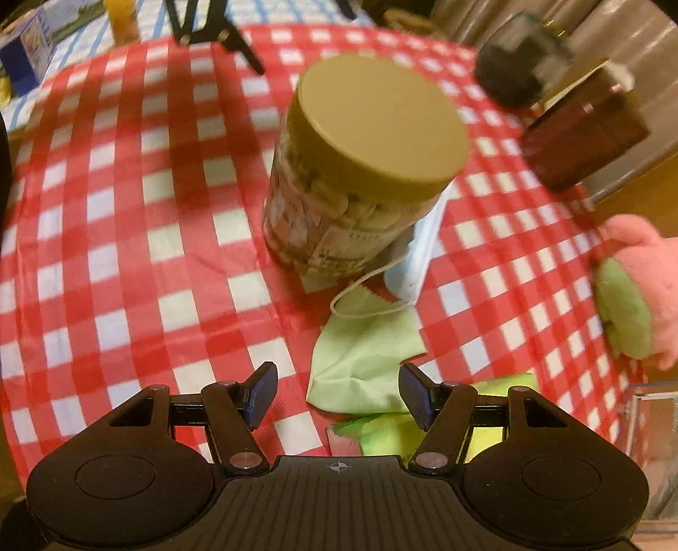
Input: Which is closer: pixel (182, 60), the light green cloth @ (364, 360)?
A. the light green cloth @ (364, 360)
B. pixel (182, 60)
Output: A
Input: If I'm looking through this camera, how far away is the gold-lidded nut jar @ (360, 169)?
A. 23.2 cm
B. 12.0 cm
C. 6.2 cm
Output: B
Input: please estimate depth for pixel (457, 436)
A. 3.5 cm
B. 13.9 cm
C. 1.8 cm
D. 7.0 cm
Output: D
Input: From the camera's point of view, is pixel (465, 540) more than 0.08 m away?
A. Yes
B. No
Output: B
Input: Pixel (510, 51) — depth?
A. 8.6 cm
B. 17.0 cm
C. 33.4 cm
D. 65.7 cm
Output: C
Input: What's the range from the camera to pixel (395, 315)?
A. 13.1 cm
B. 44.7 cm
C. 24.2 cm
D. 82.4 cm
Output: C
